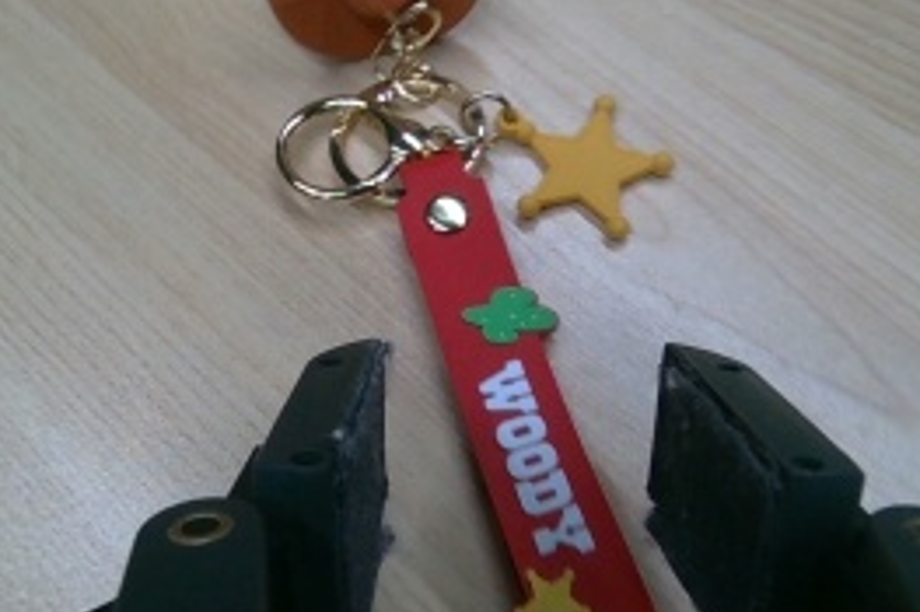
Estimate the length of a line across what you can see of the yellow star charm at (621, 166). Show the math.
Actual size ≈ 2.4 cm
Edges: (543, 177), (671, 159)
Apparent size = √((671 - 543)² + (177 - 159)²) = 129 px
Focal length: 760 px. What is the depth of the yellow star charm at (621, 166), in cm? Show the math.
Distance = focal length × actual size / apparent size = 760 × 2.4 / 129 = 14.1 cm
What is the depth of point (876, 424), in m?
0.122
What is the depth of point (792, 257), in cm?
13.3
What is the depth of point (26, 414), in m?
0.132
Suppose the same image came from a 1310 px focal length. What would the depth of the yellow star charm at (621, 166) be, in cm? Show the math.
Distance = focal length × actual size / apparent size = 1310 × 2.4 / 129 = 24.4 cm
